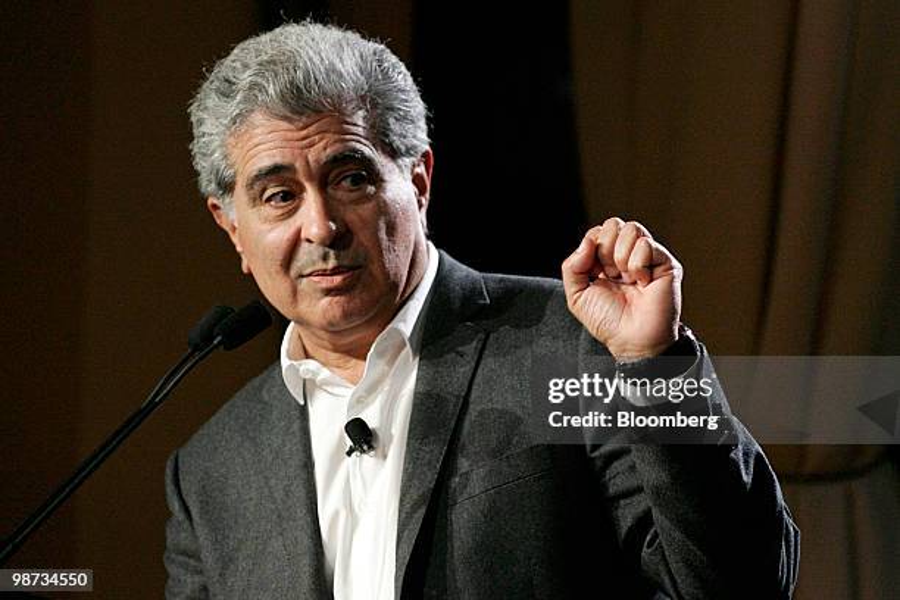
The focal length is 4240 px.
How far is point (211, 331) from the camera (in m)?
3.511
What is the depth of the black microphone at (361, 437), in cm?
352.7
